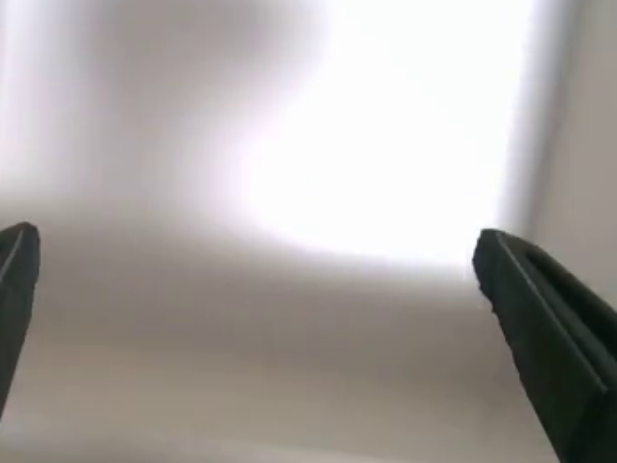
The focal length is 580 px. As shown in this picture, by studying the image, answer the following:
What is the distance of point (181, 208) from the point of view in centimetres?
34.6

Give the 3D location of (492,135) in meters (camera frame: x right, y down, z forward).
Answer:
(0.105, -0.055, 0.361)

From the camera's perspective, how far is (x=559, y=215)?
1.115ft

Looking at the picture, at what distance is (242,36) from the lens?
338 millimetres

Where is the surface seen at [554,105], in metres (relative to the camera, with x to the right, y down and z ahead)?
(0.135, -0.070, 0.352)

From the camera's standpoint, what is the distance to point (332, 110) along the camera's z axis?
351mm

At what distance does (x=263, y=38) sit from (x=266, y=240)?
11.8cm

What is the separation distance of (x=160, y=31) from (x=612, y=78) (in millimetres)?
238

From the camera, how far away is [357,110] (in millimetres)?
352

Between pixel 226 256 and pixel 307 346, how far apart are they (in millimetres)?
79

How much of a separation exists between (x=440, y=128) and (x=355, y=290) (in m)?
0.108

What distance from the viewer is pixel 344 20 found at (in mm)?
344

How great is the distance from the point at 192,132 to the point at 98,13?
86 millimetres

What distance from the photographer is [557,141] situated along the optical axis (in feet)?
1.145

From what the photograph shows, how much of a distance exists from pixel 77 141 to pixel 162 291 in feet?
0.344

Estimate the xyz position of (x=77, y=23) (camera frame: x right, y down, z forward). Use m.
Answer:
(-0.133, -0.120, 0.323)

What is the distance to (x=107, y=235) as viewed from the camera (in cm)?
34.1

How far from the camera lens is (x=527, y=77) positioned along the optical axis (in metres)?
0.356
